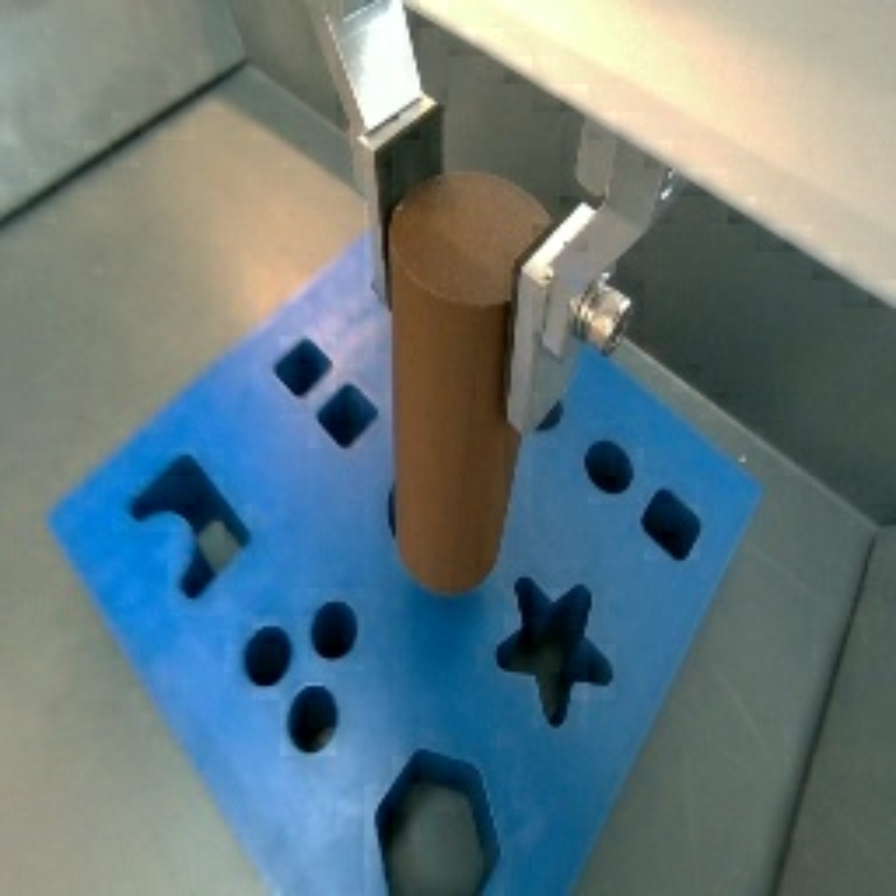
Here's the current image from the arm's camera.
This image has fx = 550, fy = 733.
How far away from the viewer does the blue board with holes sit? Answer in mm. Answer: 283 mm
